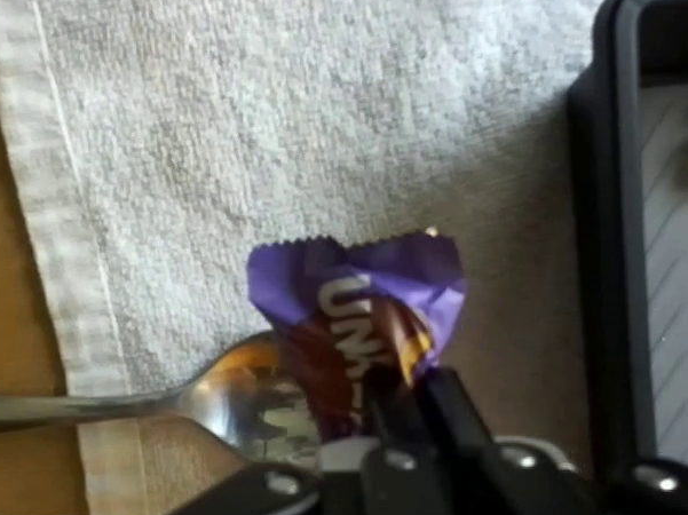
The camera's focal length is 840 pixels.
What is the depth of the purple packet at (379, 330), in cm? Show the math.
Real size ≈ 3.6 cm
Opposite edges: (280, 344), (456, 320)
Apparent size = √((456 − 280)² + (344 − 320)²) = 178 px
Distance = focal length × real size ÷ apparent size = 840 × 3.6 ÷ 178 = 17.0 cm
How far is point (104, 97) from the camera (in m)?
0.22
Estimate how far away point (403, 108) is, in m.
0.22
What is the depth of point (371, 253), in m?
0.16
